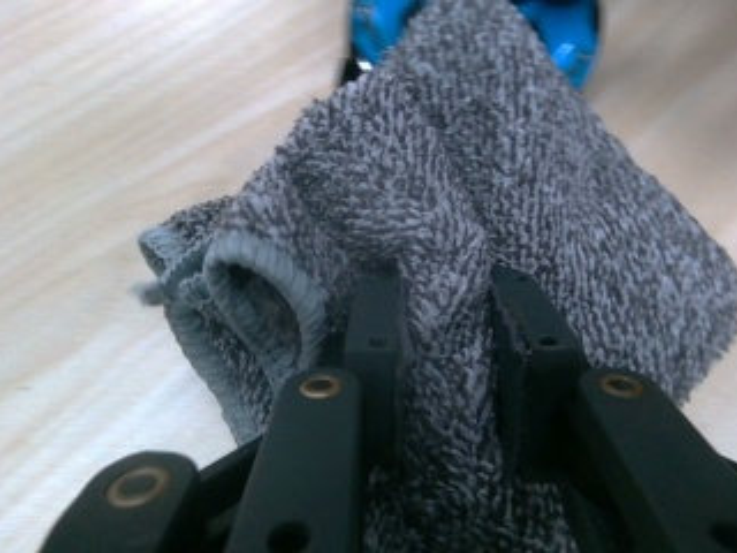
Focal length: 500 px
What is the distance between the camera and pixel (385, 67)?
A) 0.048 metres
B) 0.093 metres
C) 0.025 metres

B

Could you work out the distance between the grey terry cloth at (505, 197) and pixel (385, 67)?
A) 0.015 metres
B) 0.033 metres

B

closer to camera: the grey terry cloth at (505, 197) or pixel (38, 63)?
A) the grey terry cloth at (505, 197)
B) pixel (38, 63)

A

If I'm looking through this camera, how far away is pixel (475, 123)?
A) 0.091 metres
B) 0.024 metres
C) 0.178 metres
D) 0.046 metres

A

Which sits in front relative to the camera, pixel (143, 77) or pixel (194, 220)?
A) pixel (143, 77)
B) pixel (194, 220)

B

